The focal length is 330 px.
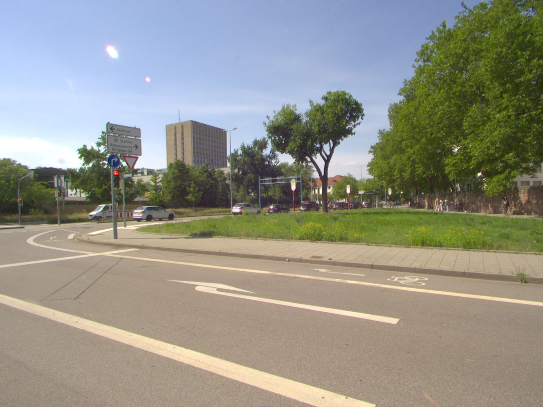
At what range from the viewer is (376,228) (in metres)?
14.5

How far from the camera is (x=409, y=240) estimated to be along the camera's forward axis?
10.8 m

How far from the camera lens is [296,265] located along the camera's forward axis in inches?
358

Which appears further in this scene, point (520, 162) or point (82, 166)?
point (82, 166)

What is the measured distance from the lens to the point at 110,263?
9500 millimetres

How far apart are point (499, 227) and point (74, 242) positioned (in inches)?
811

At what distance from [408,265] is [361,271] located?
1.18 m

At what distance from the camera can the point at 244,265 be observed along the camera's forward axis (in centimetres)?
917

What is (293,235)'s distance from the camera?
514 inches

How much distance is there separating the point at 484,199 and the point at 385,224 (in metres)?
22.3

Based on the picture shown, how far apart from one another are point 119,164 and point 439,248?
545 inches

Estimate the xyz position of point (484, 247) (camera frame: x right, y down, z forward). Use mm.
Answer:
(6243, 1241, 9833)

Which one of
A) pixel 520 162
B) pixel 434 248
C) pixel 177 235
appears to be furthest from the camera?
pixel 520 162

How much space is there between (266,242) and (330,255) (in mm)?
3589

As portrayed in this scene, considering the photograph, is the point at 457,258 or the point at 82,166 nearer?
the point at 457,258

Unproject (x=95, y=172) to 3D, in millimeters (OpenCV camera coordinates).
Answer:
(-29136, -4883, 54776)

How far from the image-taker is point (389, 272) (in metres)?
8.05

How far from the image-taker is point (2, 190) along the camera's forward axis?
42.8 meters

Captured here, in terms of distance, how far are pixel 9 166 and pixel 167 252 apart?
43274 mm

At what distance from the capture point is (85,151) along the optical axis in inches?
2136

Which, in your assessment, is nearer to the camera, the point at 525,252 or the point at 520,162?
the point at 525,252

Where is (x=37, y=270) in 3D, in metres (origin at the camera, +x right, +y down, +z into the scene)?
(-6.02, 1.65, 8.46)

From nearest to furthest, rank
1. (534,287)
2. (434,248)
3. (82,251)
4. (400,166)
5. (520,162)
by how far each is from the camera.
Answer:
(534,287) → (434,248) → (82,251) → (520,162) → (400,166)
